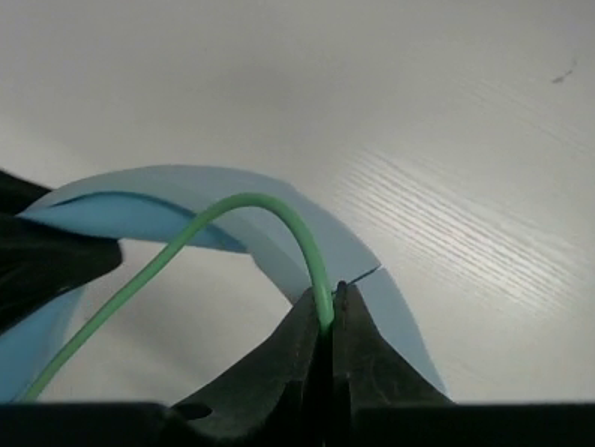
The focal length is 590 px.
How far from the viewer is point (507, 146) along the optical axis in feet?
1.403

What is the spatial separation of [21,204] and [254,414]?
170mm

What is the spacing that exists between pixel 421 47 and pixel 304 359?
0.382 m

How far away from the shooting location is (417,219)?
1.376ft

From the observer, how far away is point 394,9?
43.6 cm

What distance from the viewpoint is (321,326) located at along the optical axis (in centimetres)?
11.4

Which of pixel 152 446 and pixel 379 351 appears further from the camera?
pixel 379 351

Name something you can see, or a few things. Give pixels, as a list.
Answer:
- headband (261, 209)
- thin pale green cable (176, 245)

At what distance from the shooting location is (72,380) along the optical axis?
1.314ft

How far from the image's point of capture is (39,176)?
0.414m

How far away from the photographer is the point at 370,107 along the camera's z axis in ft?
1.402

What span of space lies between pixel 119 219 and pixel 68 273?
3.5cm

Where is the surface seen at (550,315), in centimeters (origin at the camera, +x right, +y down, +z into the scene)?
(18.4, 6.7, 41.5)

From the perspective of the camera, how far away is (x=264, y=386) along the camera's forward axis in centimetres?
8.5

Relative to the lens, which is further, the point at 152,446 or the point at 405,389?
the point at 405,389

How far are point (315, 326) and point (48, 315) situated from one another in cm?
15.9

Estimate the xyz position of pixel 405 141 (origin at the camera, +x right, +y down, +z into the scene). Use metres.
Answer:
(0.079, -0.059, 0.425)

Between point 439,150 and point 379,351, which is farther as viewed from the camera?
point 439,150
